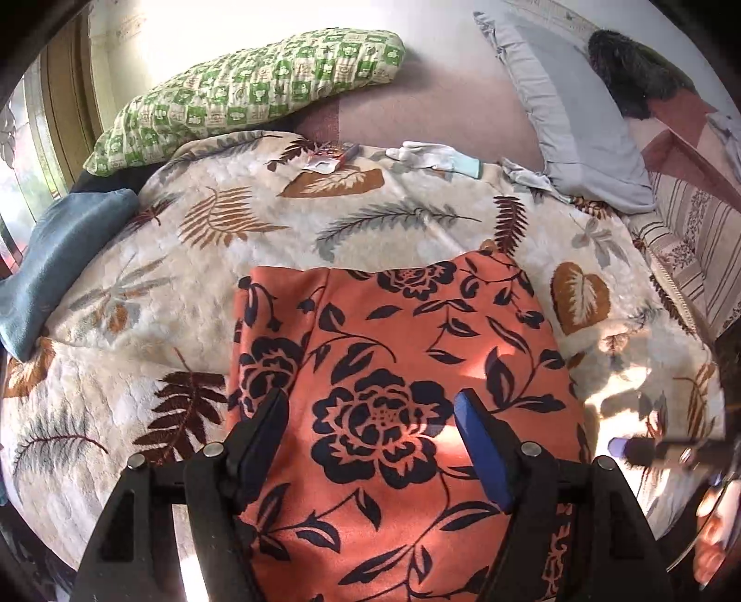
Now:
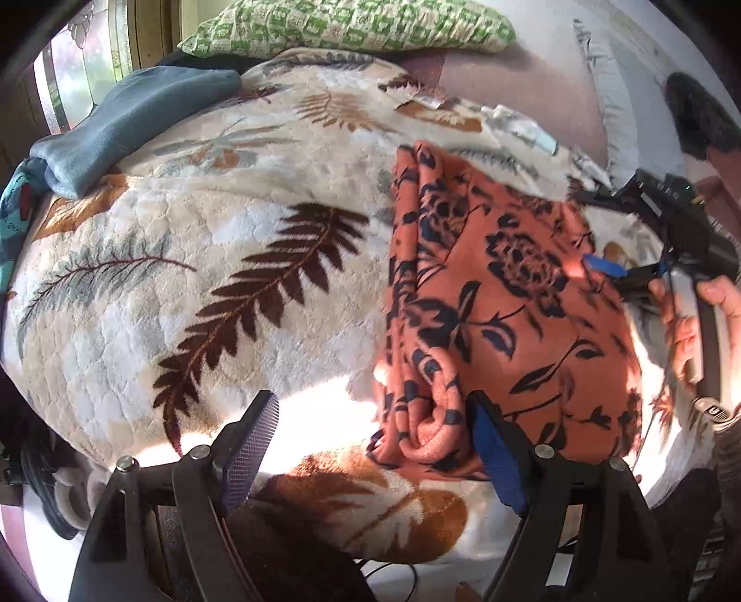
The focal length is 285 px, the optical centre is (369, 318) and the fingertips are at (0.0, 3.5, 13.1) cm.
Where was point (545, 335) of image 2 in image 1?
[385, 519]
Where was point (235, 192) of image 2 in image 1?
[119, 368]
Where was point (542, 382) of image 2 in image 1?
[383, 570]
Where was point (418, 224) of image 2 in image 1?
[239, 409]
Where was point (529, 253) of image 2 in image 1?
[381, 402]
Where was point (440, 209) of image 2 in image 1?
[256, 384]
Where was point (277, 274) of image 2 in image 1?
[159, 454]
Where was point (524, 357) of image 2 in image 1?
[356, 548]
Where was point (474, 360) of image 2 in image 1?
[294, 557]
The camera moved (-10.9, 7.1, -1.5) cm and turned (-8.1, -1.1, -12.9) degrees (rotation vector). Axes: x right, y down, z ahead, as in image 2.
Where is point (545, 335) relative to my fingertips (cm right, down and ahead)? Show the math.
In image 1: (385, 519)
Lens distortion: too large to triangulate
Estimated depth: about 14.4 cm
Right of the camera: about 10.3 cm
Down from the camera: about 1.0 cm
From the fingertips = (right, down, depth) - fingertips = (10.3, 1.0, 14.4) - (0.0, 3.5, 13.1) = (10.3, -2.5, 1.3) cm
Between the fingers? no
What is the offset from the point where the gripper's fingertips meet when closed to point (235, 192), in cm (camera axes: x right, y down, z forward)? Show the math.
In image 1: (119, 368)
Lens distortion: too large to triangulate
Estimated depth: about 19.5 cm
Right of the camera: about -10.8 cm
Down from the camera: about -10.2 cm
From the fingertips = (right, down, depth) - fingertips = (-10.8, -10.2, 19.5) - (0.0, 3.5, 13.1) = (-10.8, -13.7, 6.4) cm
Between the fingers? no
